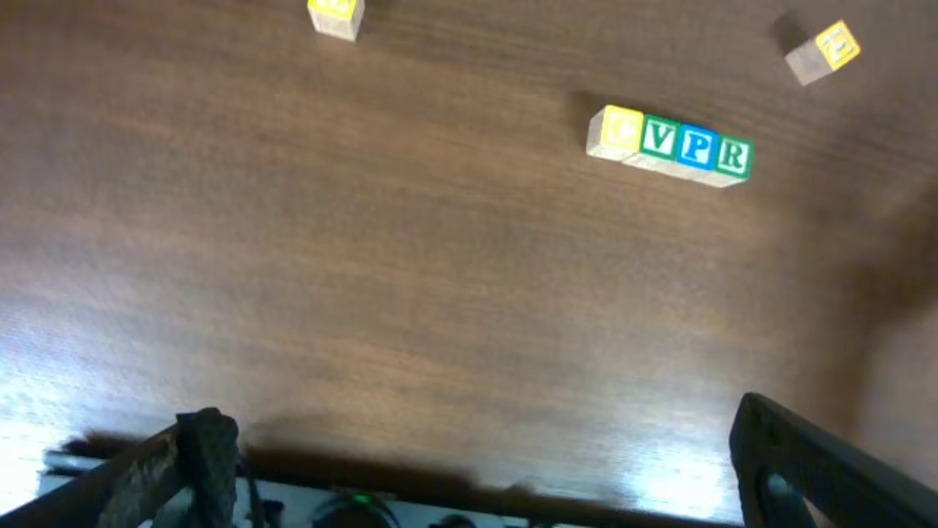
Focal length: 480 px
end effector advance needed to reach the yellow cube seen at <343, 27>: 0.304 m
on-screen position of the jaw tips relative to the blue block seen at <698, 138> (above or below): below
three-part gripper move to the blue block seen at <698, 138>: right by 0.170 m / up by 0.002 m / forward by 0.288 m
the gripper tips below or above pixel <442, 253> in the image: below
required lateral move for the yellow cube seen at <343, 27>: left
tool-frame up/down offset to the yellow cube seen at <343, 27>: up by 0.076 m
